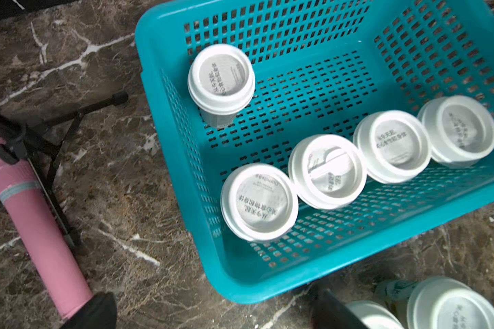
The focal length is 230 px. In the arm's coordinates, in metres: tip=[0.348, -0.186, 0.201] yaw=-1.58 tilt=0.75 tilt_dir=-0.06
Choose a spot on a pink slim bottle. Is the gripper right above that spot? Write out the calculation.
Pink slim bottle: pixel (34, 227)
Going straight down, the gripper lands at: (209, 275)
Offset right in the image ≈ -0.183 m
Offset up in the image ≈ 0.037 m
Image right, in the arm's axes = (cos(yaw), sin(yaw)) = (cos(-1.58), sin(-1.58)) = (-0.009, -1.000)
Image up, in the arm's axes = (-sin(yaw), cos(yaw)) = (1.000, -0.009)
Move = offset right × image right + offset up × image up = -0.183 × (-0.009, -1.000) + 0.037 × (1.000, -0.009) = (0.039, 0.183) m
Goal = tip + move = (0.348, -0.186) + (0.039, 0.183) = (0.387, -0.003) m
Length of the move = √(0.039² + 0.183²) = 0.187 m
Lined up (within 0.02 m)? 0.187 ≥ 0.02, so no
